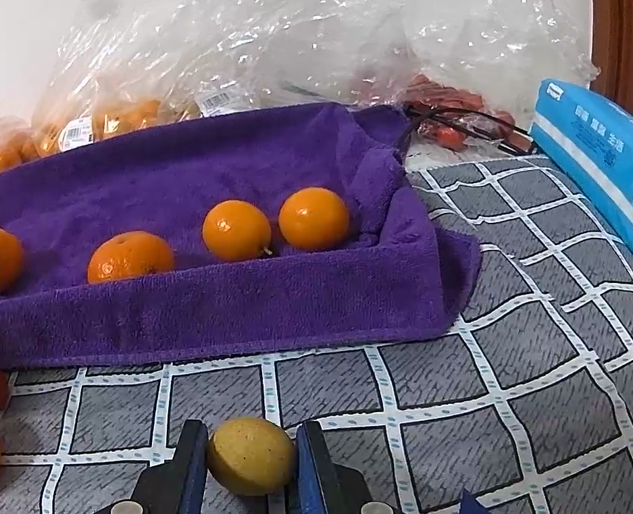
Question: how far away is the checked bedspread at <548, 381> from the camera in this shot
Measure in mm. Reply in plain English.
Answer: Around 137mm.

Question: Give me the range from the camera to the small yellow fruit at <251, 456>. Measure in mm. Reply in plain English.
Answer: Maybe 99mm.

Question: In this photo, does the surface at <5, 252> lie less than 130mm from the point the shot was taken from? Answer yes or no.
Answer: no

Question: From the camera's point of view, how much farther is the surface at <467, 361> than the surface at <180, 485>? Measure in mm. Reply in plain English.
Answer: 79mm, approximately.

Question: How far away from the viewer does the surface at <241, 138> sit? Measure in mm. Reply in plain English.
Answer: Approximately 316mm.

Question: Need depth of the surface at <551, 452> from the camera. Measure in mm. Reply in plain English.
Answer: I'd estimate 115mm.

